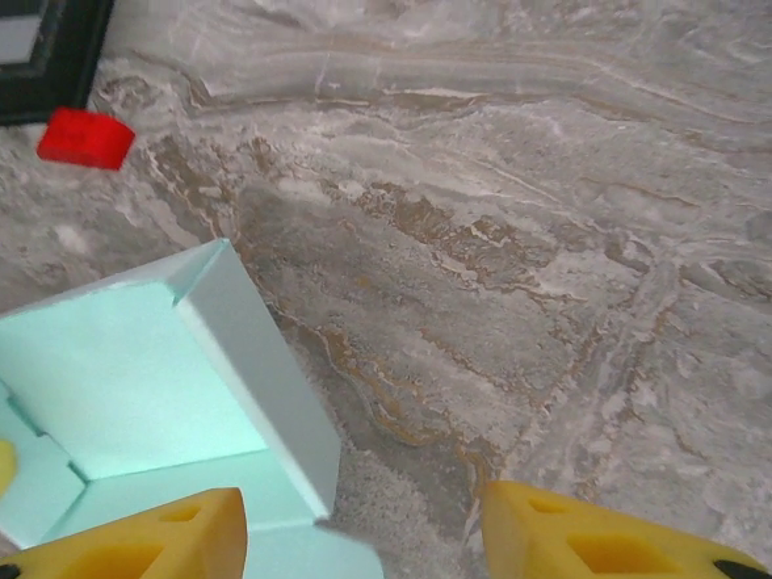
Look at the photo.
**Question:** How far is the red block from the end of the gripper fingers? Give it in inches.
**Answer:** 13.7 in.

